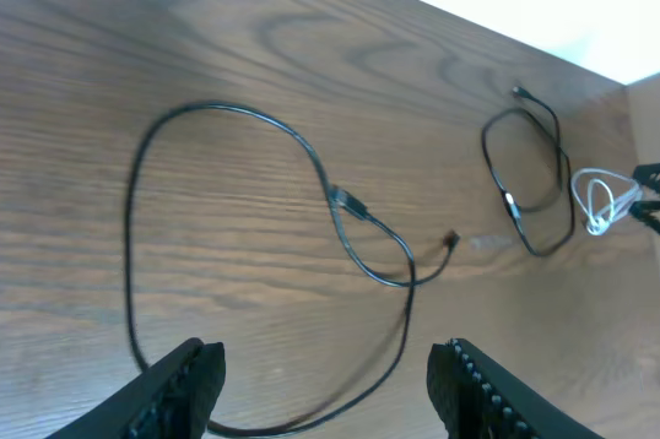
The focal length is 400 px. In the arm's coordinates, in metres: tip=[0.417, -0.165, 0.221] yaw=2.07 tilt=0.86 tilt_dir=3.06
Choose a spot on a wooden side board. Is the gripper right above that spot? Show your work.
Wooden side board: at (387, 77)
Going straight down, the gripper lands at: (152, 328)
Gap right in the image ≈ 0.213 m
Gap up in the image ≈ 0.270 m
Image right, in the arm's axes = (cos(yaw), sin(yaw)) = (cos(2.07), sin(2.07)) = (-0.479, 0.878)
Image up, in the arm's axes = (-sin(yaw), cos(yaw)) = (-0.878, -0.479)
Move = gap right × image right + gap up × image up = 0.213 × (-0.479, 0.878) + 0.270 × (-0.878, -0.479) = (-0.339, 0.058) m
Target = tip + move = (0.417, -0.165) + (-0.339, 0.058) = (0.078, -0.107) m
Distance to move = √((-0.339)² + 0.058²) = 0.344 m
Lined up (within 0.02 m)? 0.344 ≥ 0.02, so no
